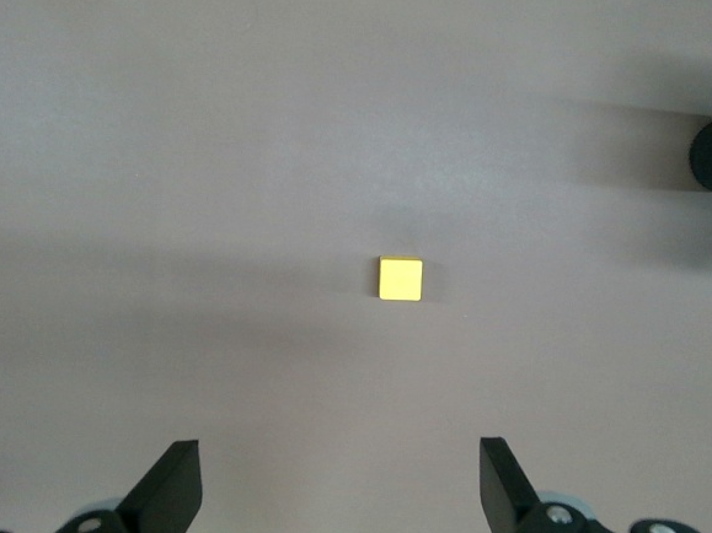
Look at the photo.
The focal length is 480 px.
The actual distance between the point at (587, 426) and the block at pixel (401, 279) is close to 14 in.
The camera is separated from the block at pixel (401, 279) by 23 in.
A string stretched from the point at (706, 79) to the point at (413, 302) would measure 18 in.
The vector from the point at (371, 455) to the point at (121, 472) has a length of 14 in.
